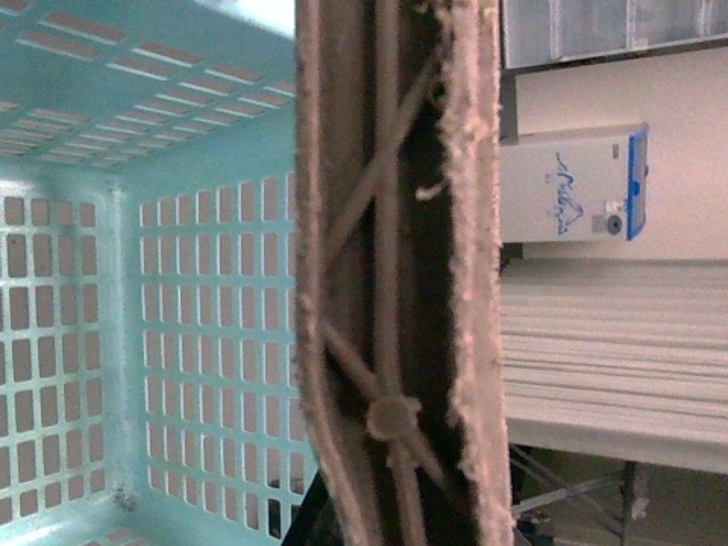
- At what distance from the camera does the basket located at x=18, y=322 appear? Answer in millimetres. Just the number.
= 309
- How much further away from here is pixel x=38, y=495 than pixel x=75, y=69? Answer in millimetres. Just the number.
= 116
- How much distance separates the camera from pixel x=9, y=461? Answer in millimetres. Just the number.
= 307
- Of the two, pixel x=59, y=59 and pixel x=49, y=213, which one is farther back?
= pixel x=49, y=213
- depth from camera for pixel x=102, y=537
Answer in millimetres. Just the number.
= 334
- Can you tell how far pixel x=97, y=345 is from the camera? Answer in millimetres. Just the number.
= 346
